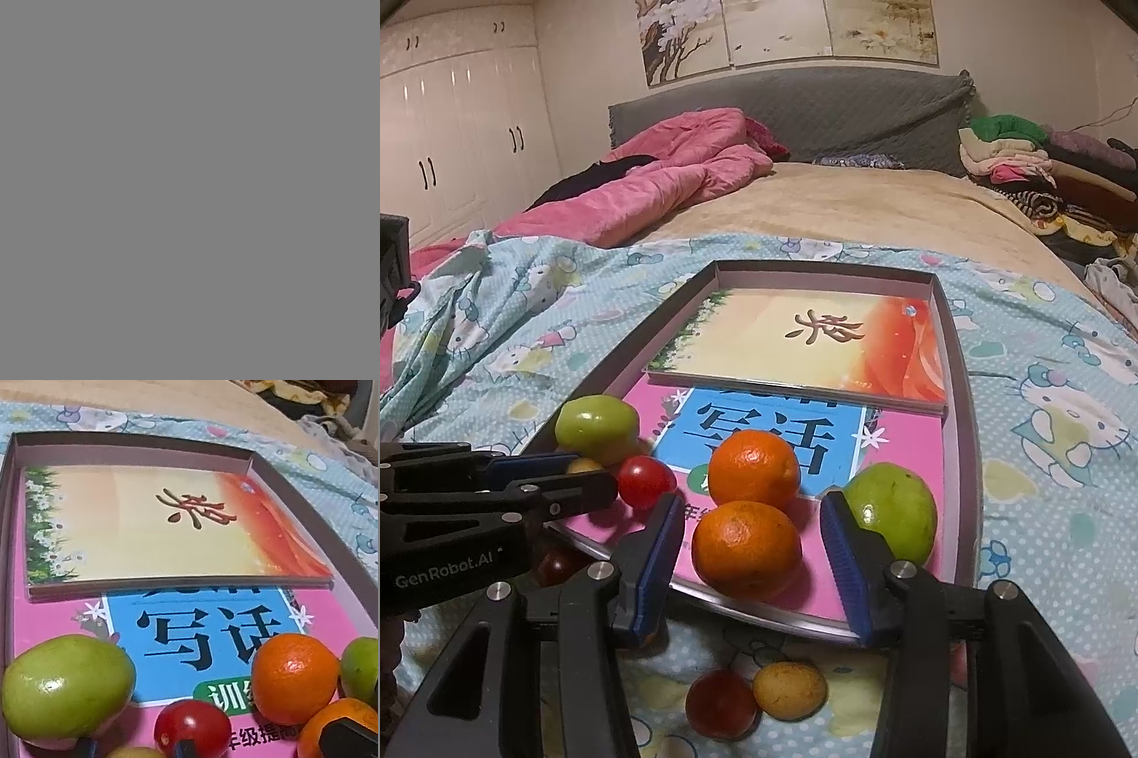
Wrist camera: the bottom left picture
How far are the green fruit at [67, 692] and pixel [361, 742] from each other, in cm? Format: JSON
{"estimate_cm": 9.9}
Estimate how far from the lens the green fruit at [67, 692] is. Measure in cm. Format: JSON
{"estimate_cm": 10.8}
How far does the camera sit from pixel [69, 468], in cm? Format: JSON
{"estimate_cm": 27.5}
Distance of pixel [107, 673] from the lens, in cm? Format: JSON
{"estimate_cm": 11.8}
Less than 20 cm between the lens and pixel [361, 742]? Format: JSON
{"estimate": true}
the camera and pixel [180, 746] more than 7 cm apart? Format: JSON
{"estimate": true}
